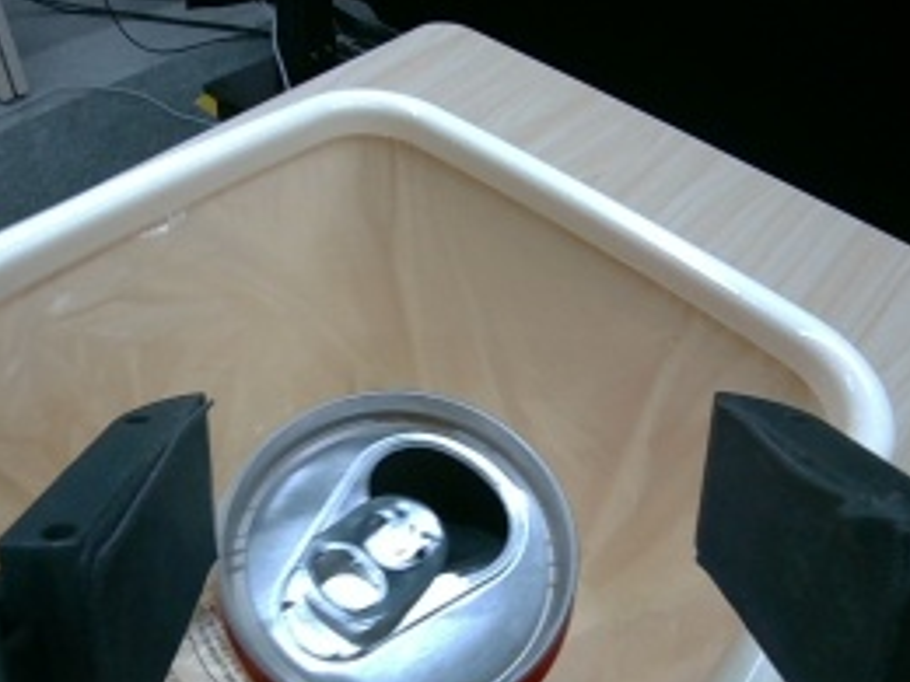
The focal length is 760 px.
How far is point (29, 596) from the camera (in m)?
0.065
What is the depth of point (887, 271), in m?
0.405
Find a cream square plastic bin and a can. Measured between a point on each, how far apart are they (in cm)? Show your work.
Cream square plastic bin: at (344, 253), depth: about 22.8 cm
Can: at (400, 536), depth: about 11.4 cm
Offset across the image: about 6.6 cm
Depth offset = 22.8 - 11.4 = 11.4 cm
Total distance = sqrt(offset across the image^2 + depth offset^2) = sqrt(6.6^2 + 11.4^2) = 13.2 cm
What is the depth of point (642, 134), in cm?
46.3
